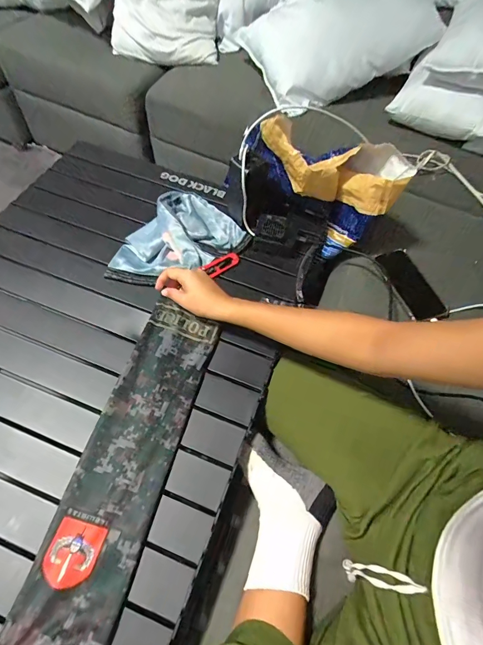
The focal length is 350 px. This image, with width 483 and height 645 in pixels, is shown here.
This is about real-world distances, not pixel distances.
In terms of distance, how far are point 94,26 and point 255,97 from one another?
0.59 m

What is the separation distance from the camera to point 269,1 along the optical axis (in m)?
1.03

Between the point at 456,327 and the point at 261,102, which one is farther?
the point at 261,102

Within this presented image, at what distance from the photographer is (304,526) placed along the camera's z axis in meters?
0.47

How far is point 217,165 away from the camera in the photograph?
1.08 meters

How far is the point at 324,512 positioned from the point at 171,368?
0.984 feet

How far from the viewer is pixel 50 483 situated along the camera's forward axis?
1.462 ft

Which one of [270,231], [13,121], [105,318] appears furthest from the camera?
[13,121]

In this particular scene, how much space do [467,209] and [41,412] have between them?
0.99 meters

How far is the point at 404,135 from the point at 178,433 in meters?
1.01

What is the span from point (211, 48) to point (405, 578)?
1306 mm

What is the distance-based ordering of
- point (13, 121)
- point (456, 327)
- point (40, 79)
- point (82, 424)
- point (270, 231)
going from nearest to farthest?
point (456, 327)
point (82, 424)
point (270, 231)
point (40, 79)
point (13, 121)

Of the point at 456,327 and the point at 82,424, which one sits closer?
the point at 456,327

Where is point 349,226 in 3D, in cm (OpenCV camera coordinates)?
(21.4, -18.9, 68.2)

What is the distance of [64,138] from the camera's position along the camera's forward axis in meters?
1.31

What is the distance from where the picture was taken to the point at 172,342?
0.54 m

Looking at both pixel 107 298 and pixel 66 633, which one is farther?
pixel 107 298

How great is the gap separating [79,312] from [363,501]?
0.52m

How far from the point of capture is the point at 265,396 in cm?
53.1

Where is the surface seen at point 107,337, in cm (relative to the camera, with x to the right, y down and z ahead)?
(-21.7, 2.4, 55.9)

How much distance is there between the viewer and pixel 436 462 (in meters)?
0.45

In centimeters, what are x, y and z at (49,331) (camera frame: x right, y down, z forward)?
(-30.7, 1.4, 55.3)

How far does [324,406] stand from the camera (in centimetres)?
51.7
